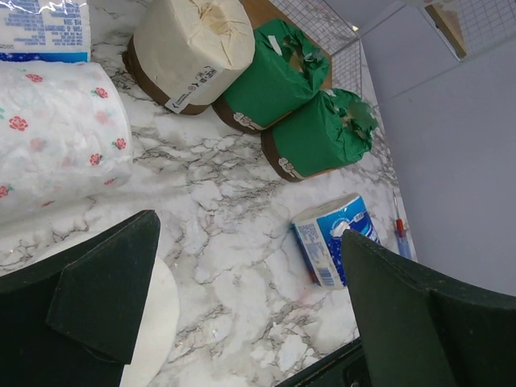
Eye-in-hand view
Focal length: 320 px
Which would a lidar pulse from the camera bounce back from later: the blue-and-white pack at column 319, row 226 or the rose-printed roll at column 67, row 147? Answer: the blue-and-white pack
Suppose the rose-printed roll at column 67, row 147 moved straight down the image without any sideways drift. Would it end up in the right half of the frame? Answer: no
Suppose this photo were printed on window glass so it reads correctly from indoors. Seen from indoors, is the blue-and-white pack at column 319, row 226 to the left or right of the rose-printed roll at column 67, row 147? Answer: right
